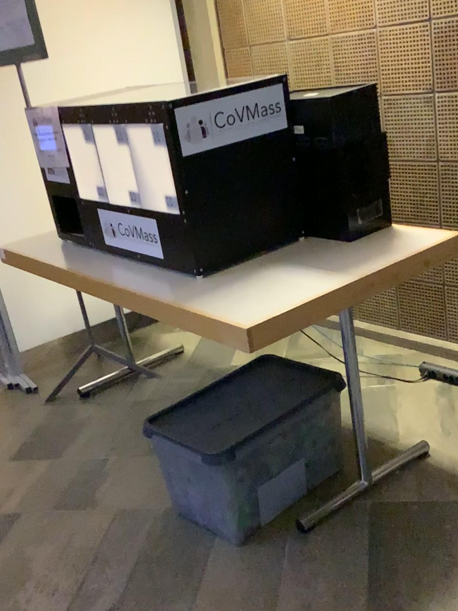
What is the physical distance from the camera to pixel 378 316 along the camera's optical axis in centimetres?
344

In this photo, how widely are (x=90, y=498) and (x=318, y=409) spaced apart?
0.86 m

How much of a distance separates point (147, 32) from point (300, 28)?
0.90 meters

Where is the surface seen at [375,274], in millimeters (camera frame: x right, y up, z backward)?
(405, 86, -2084)

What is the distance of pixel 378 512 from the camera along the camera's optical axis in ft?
7.38

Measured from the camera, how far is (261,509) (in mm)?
2265

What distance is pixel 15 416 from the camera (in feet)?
10.8

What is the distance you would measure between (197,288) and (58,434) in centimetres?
122

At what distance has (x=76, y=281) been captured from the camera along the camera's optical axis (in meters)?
2.53

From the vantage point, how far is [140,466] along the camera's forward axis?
8.92 feet

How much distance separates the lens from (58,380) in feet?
11.6

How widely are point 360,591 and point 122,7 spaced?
2.87 metres

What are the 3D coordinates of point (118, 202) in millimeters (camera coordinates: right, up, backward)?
(-353, 329, -2442)

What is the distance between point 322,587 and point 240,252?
3.28ft

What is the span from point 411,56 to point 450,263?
0.79 metres

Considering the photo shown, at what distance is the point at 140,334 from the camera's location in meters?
3.76

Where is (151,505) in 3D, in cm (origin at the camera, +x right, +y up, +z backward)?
(-26, -66, -247)

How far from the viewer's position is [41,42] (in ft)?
10.1

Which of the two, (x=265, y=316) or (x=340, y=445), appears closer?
(x=265, y=316)
